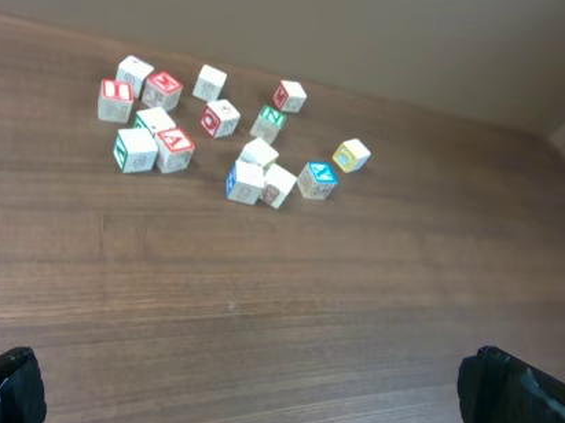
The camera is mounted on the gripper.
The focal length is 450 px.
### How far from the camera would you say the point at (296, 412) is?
approx. 34.6 cm

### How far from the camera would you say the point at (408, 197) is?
approx. 61.2 cm

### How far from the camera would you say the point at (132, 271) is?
approx. 35.8 cm

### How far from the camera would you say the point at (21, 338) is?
approx. 28.9 cm

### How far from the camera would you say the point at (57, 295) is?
approx. 31.8 cm

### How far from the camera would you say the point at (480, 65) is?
approx. 78.6 cm

